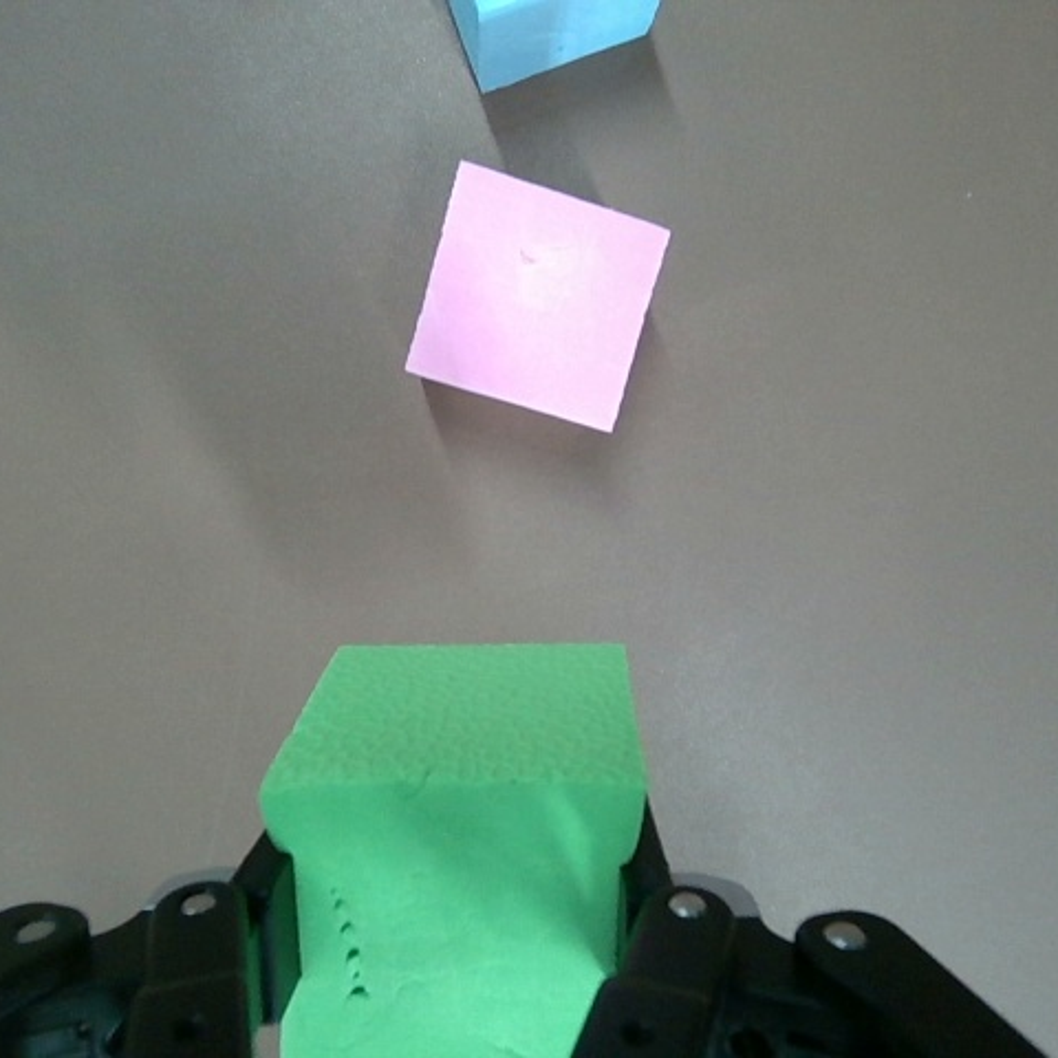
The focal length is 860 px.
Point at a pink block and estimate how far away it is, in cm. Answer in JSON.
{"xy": [545, 274], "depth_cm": 24.1}
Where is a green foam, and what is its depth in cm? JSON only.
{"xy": [452, 794], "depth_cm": 12.2}
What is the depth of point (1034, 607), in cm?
32.4
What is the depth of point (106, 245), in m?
0.291
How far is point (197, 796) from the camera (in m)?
0.324
